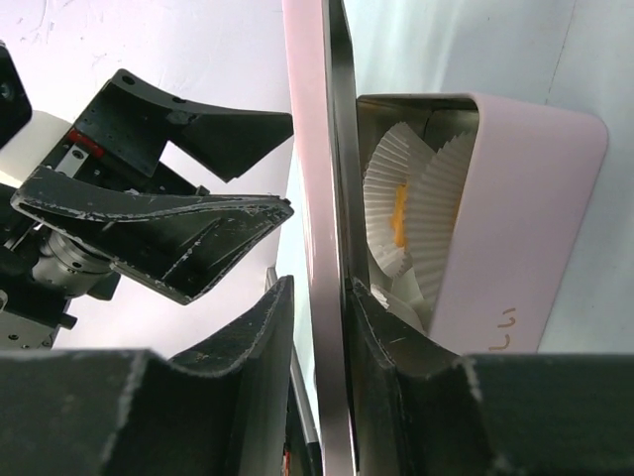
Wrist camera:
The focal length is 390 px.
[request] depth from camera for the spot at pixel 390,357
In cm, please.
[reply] Depth: 7.5 centimetres.
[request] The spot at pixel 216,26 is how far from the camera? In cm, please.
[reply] I'd estimate 53.1 centimetres.
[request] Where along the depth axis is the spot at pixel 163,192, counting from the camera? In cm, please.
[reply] It's 26.2 centimetres away.
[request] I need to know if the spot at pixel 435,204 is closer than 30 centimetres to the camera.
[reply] Yep
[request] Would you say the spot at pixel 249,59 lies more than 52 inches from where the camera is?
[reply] Nope
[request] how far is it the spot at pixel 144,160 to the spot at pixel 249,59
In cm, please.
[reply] 38.3 centimetres or so.
